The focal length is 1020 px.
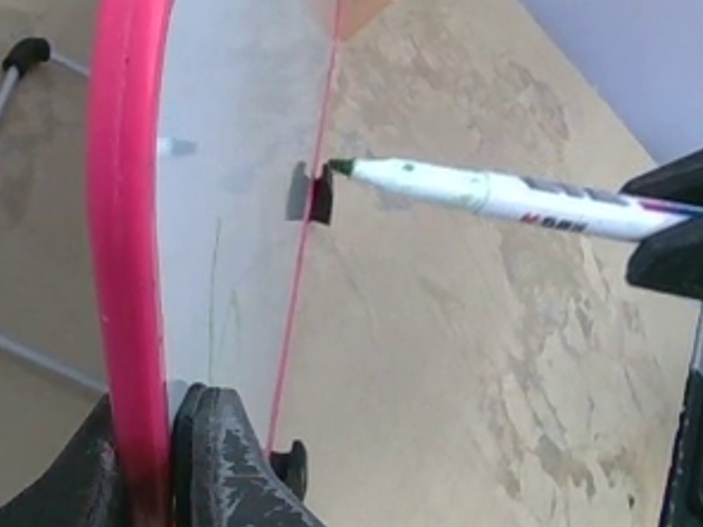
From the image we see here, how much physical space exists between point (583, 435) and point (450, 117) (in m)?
0.22

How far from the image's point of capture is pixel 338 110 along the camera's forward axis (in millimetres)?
593

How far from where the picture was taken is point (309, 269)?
1.655ft

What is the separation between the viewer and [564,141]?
795 millimetres

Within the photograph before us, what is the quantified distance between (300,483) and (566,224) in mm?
224

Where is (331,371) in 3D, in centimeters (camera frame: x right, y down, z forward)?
(-1.1, 5.0, 48.1)

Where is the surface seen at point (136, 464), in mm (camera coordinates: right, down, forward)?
(-25, 23, 114)

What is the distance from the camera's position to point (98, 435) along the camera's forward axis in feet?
0.39

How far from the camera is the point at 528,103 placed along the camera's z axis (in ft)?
2.58

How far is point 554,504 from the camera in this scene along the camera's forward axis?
0.56 meters

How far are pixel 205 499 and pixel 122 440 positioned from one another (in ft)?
0.06

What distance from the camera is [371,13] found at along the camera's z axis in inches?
24.73

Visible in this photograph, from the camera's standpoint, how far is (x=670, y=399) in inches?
27.80

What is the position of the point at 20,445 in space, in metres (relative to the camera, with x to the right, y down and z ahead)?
(-0.116, 0.064, 0.346)

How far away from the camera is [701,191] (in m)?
0.24

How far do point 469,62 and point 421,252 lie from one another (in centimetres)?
21.8
